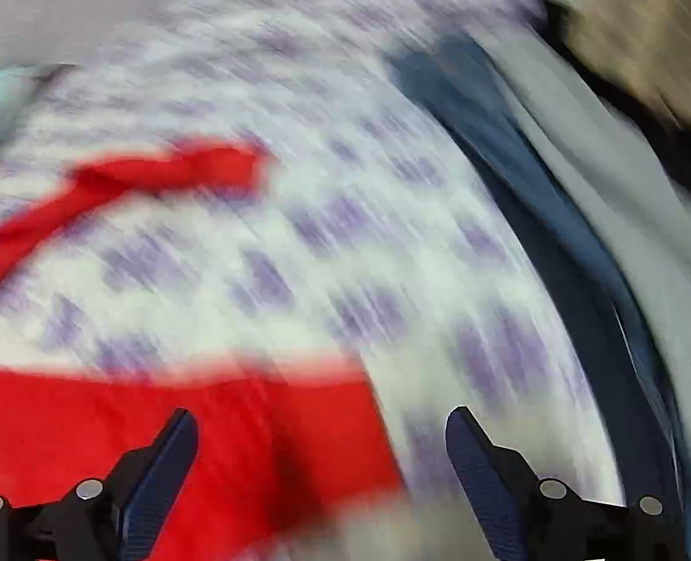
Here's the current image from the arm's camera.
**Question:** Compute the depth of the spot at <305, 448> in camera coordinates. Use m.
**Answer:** About 0.17 m.

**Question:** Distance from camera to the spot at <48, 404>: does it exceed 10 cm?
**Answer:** Yes.

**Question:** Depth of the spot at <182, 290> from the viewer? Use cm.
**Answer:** About 24 cm.

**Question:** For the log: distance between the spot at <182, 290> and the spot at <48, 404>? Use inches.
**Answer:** About 5 in.

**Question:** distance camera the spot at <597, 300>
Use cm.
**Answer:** About 22 cm.

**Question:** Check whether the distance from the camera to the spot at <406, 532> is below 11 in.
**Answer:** Yes.

